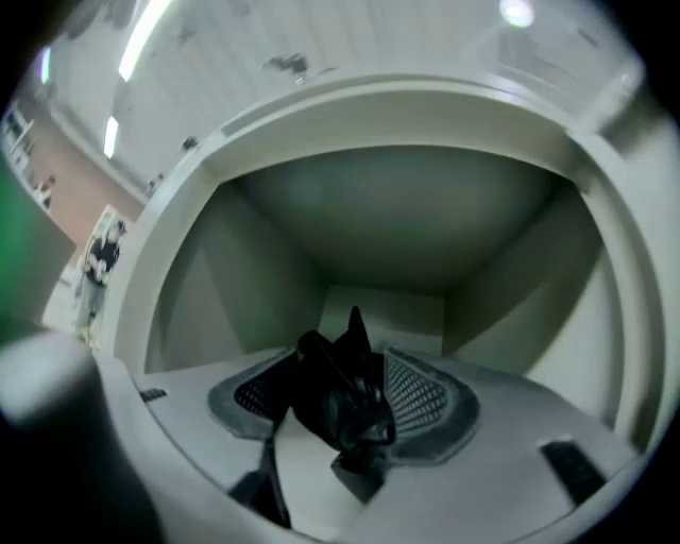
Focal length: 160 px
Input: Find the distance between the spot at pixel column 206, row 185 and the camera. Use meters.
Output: Around 0.10 meters
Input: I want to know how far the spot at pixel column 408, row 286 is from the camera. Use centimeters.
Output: Around 34 centimeters
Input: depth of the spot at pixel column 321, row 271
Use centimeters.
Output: Around 39 centimeters
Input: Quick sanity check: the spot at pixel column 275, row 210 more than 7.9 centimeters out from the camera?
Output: Yes
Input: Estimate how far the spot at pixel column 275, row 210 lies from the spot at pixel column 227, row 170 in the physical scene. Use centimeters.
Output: Around 9 centimeters
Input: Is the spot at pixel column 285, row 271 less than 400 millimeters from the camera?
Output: Yes
